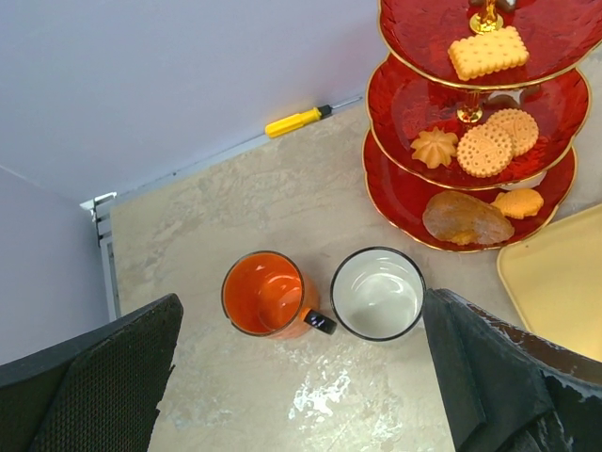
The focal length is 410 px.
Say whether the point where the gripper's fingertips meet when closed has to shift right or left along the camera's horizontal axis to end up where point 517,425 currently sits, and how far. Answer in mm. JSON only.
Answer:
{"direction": "right", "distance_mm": 40}

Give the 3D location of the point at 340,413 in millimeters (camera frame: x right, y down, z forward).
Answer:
(43, 203, 432)

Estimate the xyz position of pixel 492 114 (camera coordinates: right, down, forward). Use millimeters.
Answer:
(184, -107, 376)

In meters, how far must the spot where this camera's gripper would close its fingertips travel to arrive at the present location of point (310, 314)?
0.26

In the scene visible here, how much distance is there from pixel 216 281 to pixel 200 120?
0.21m

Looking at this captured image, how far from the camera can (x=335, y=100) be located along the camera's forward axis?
579 mm

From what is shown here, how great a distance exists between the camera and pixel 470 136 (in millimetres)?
357

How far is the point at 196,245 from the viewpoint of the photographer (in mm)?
553

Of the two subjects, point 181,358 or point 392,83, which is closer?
point 392,83

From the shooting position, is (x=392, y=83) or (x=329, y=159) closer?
(x=392, y=83)

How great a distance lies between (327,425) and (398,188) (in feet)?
0.92

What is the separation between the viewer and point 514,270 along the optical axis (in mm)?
429

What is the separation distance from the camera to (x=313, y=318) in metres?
0.41

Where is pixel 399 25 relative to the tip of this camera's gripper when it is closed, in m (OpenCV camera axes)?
(0.070, -0.174, 0.145)

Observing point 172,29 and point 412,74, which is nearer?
point 412,74

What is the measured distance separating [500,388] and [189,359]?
472 mm

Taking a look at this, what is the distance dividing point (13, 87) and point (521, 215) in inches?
21.95

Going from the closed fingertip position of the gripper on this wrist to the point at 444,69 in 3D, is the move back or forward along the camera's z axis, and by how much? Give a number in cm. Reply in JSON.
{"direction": "forward", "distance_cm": 12.9}

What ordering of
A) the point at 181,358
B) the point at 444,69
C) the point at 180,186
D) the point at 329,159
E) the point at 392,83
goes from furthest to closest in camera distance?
the point at 180,186
the point at 329,159
the point at 181,358
the point at 392,83
the point at 444,69

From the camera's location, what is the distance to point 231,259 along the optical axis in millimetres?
531

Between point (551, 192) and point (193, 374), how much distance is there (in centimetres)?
46.3

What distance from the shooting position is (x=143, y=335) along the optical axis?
11.8 centimetres

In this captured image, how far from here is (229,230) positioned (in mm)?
547

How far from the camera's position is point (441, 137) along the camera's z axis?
14.59 inches

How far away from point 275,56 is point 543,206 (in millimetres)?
354

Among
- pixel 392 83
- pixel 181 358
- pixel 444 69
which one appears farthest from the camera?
pixel 181 358

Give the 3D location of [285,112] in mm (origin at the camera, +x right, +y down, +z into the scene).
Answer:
(-21, -160, 576)
